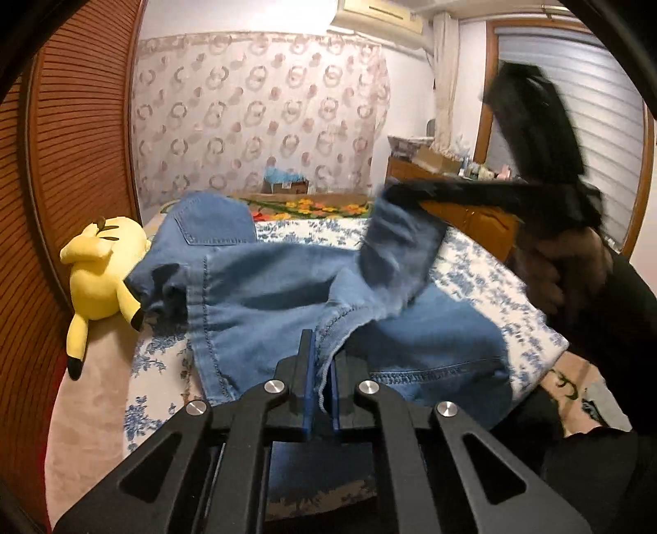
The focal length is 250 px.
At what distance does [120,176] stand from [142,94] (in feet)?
3.788

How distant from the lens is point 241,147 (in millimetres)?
1744

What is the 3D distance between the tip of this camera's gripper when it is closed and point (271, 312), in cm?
10.0

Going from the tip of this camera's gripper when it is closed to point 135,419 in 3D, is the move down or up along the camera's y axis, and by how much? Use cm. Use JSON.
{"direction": "down", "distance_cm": 9.0}

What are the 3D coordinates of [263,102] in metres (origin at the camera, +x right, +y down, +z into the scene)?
(-0.456, -1.342, 1.591)

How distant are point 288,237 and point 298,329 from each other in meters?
0.268

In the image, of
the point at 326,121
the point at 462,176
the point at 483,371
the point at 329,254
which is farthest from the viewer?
the point at 326,121

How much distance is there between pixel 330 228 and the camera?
50.3 centimetres

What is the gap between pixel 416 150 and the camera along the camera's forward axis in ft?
6.009

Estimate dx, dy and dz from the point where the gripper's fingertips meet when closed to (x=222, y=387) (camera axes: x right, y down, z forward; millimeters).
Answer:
(-70, 45, 28)

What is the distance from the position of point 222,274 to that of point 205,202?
0.238 meters

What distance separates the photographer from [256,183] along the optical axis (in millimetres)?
1946

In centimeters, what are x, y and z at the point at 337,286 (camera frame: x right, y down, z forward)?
(1.0, 0.7, 16.3)

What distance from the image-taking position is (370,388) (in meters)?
0.077

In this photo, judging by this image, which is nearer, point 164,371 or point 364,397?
point 364,397

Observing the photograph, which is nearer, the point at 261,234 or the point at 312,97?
the point at 261,234

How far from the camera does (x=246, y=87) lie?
1475 mm

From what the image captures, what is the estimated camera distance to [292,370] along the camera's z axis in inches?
3.65

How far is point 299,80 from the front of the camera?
5.101 feet

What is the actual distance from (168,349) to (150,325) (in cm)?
4.7

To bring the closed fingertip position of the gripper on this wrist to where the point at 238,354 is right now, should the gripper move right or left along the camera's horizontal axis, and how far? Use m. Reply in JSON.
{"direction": "left", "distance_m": 0.063}

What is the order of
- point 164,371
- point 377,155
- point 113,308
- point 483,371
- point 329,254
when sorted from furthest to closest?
point 377,155, point 113,308, point 329,254, point 164,371, point 483,371

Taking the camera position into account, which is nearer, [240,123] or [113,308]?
[113,308]

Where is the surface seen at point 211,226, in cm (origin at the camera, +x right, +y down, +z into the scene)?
(-16.2, -7.2, 34.2)

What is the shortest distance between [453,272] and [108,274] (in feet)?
2.295

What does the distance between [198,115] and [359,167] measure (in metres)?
1.434

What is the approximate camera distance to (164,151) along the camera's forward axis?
5.023 feet
